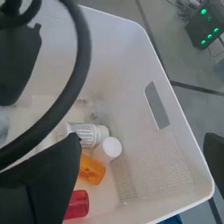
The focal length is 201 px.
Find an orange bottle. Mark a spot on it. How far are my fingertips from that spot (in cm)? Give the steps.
Where the fingertips would meet: pixel (145, 145), depth ≈ 10.9 cm
Orange bottle: pixel (92, 171), depth ≈ 37.2 cm
Ahead = object depth - fingertip depth = 37.2 - 10.9 = 26.3 cm
Right of the fingertips ≈ -7.2 cm
Down from the fingertips ≈ 9.4 cm
Total distance = sqrt(ahead^2 + right^2 + down^2) = sqrt(26.3^2 + (-7.2)^2 + 9.4^2) = 28.8 cm
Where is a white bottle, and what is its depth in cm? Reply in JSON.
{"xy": [90, 132], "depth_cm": 38.7}
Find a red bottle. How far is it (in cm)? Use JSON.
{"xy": [76, 202], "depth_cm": 32.9}
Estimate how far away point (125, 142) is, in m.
0.383
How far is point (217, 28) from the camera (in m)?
2.825
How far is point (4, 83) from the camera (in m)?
0.112
